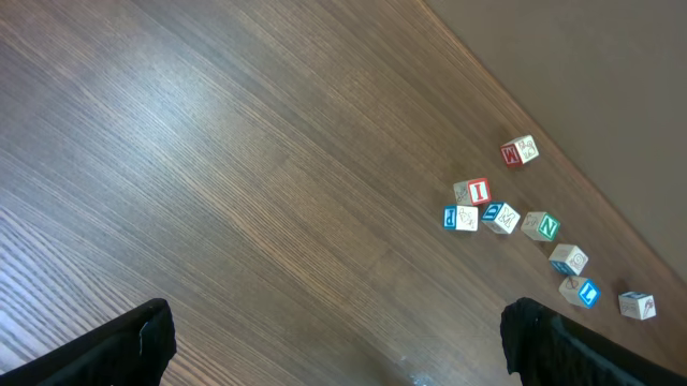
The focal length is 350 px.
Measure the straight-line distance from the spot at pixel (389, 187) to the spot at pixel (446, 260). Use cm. The distance is about 12.2cm.
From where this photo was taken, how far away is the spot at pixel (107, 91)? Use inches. 14.3in, roughly.
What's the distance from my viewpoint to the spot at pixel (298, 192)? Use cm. The spot at pixel (298, 192) sits about 40.8cm away.
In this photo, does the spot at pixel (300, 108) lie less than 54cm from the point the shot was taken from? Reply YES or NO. YES.
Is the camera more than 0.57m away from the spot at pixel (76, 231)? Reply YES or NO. NO.
